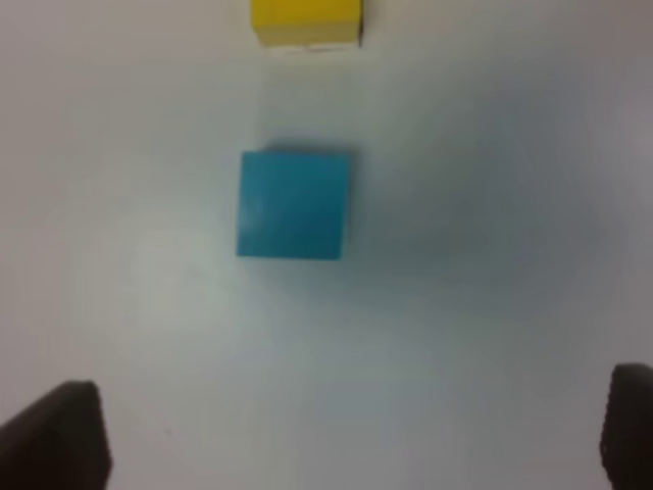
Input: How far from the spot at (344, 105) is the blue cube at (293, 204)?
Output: 6.3 cm
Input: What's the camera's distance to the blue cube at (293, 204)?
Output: 23.6 cm
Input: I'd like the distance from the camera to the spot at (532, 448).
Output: 28.7 cm
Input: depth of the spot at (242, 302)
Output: 27.9 cm
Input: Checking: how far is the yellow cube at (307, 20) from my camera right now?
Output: 23.2 cm
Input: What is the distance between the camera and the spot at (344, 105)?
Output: 27.4 cm
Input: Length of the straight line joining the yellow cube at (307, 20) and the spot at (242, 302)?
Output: 12.2 cm
